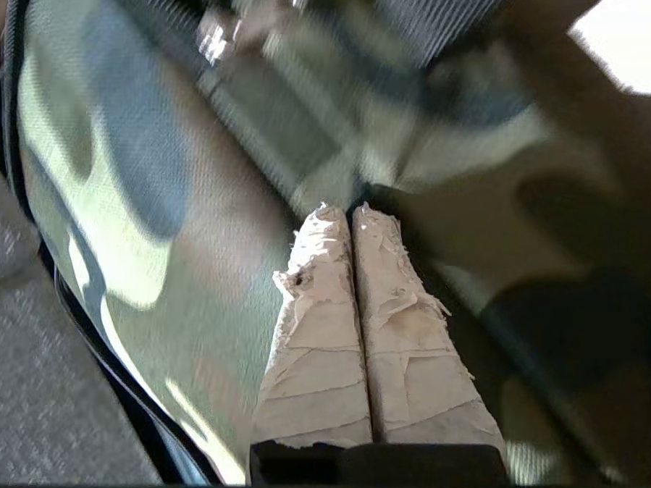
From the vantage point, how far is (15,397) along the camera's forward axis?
46.7 centimetres

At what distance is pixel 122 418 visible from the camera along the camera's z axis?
53.7cm

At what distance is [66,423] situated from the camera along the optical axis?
49.5 centimetres

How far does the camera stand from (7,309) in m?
0.47

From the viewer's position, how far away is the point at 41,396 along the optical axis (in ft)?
1.58

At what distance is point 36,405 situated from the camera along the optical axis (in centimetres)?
47.8

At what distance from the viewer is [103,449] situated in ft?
1.70

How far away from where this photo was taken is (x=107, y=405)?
1.735 feet

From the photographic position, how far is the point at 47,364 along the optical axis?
0.49 metres
